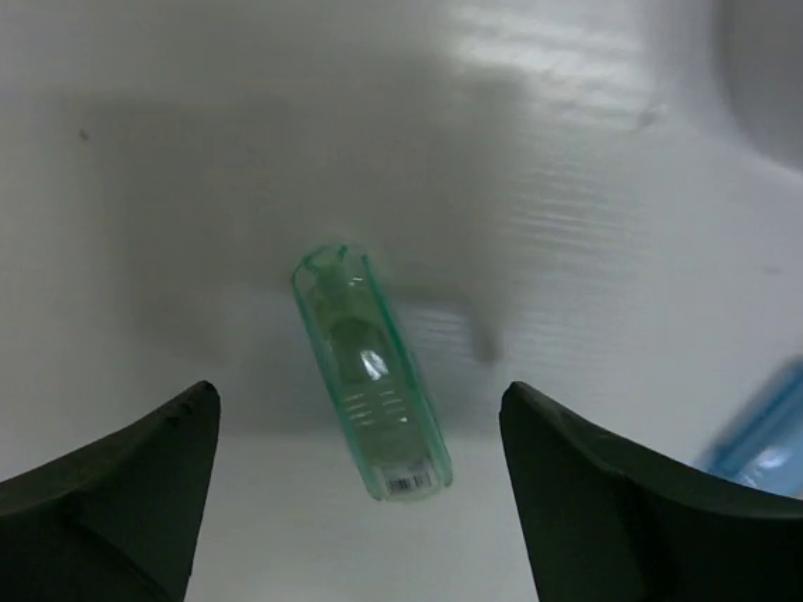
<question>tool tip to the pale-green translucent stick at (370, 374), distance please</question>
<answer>0.007 m</answer>
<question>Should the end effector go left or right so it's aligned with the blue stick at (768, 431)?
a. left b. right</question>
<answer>b</answer>
